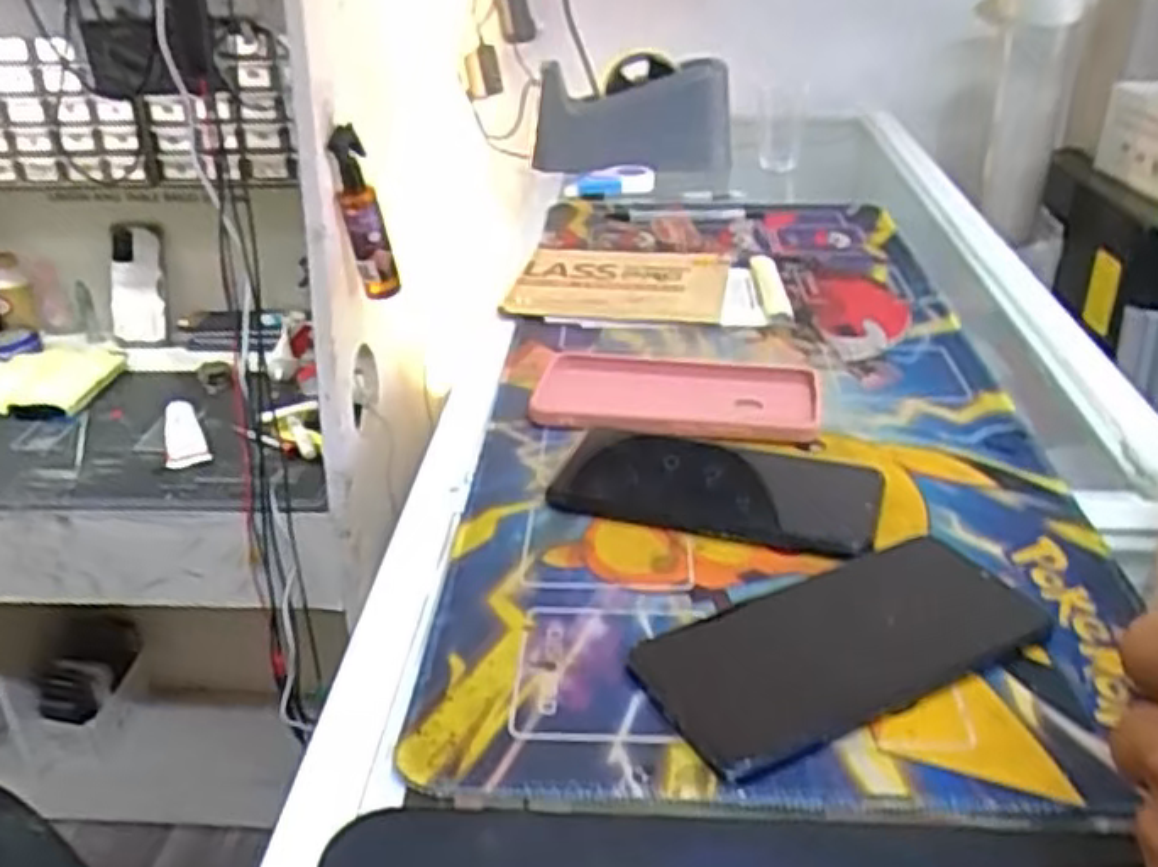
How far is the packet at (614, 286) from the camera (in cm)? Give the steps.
Opposite edges: (513, 283), (724, 291)
Real size across the view ~ 15.6 cm
Apparent size = sqrt((724 - 513)**2 + (291 - 283)**2) = 211 px
Focal length ~ 1040 px
Distance = focal length * real size / apparent size = 1040 * 15.6 / 211 = 76.9 cm
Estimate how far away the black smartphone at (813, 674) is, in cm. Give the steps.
Opposite edges: (667, 722), (1008, 584)
Real size across the view ~ 14.8 cm
Apparent size = sqrt((1008 - 667)**2 + (722 - 584)**2) = 368 px
Distance = focal length * real size / apparent size = 1040 * 14.8 / 368 = 41.8 cm
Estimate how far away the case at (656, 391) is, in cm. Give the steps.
Opposite edges: (532, 389), (820, 406)
Real size across the view ~ 16.8 cm
Apparent size = sqrt((820 - 532)**2 + (406 - 389)**2) = 289 px
Distance = focal length * real size / apparent size = 1040 * 16.8 / 289 = 60.5 cm
